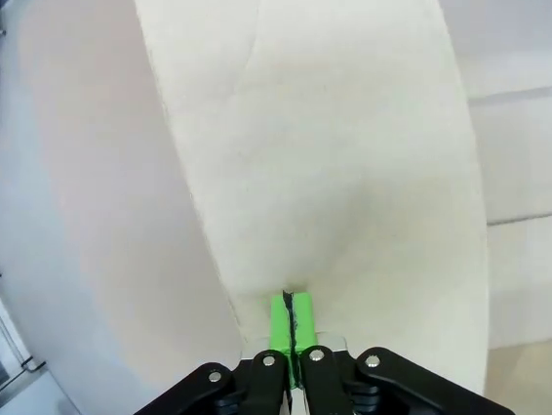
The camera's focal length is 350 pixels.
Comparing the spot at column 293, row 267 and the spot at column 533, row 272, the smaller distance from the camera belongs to the spot at column 293, row 267.
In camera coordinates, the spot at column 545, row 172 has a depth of 0.21 m.
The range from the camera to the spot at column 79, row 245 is 0.44 m.
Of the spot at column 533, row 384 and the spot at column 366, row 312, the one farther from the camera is the spot at column 533, row 384.
